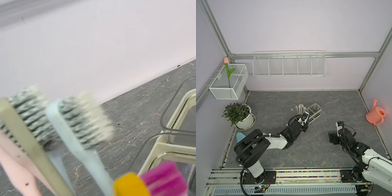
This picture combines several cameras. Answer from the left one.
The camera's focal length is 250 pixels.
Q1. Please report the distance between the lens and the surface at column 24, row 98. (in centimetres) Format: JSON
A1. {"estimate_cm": 10.9}

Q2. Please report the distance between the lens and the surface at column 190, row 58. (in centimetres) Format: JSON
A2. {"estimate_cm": 55.0}

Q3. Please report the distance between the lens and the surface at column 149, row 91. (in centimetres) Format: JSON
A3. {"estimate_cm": 47.2}

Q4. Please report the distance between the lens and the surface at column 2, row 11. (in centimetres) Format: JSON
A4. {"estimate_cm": 46.5}

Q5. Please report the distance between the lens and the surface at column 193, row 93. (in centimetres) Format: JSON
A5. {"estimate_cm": 23.7}

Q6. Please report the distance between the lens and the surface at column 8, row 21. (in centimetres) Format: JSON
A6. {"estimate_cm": 47.0}

